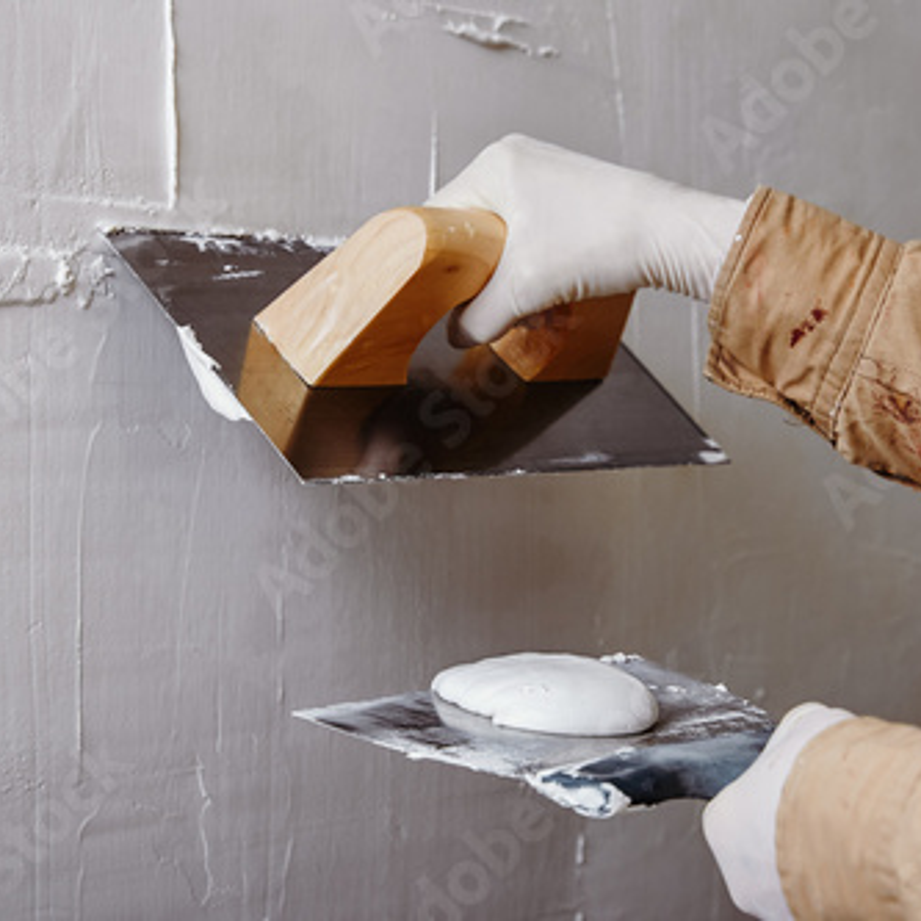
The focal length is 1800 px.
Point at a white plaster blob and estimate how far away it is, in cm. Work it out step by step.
Pixel: (551, 695)
Endpoints: (435, 681), (656, 706)
Size in the image = sqrt((656 - 435)^2 + (706 - 681)^2) = 222 px
Real size: about 9.3 cm
Distance from the camera = focal length * real size / size in the image = 1800 * 9.3 / 222 = 75.4 cm
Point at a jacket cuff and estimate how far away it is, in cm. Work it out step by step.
Pixel: (797, 305)
Endpoints: (778, 405), (817, 206)
Size in the image = sqrt((817 - 778)^2 + (405 - 206)^2) = 203 px
Real size: about 8.7 cm
Distance from the camera = focal length * real size / size in the image = 1800 * 8.7 / 203 = 77.1 cm
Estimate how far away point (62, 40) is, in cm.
82.2
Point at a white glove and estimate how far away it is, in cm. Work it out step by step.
Pixel: (584, 233)
Endpoints: (427, 203), (737, 230)
Size in the image = sqrt((737 - 427)^2 + (230 - 203)^2) = 311 px
Real size: about 13.5 cm
Distance from the camera = focal length * real size / size in the image = 1800 * 13.5 / 311 = 78.1 cm
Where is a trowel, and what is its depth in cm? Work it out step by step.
Pixel: (394, 352)
Endpoints: (117, 275), (726, 457)
Size in the image = sqrt((726 - 117)^2 + (457 - 275)^2) = 636 px
Real size: about 27.1 cm
Distance from the camera = focal length * real size / size in the image = 1800 * 27.1 / 636 = 76.7 cm
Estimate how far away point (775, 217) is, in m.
0.772
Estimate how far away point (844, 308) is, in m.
0.761
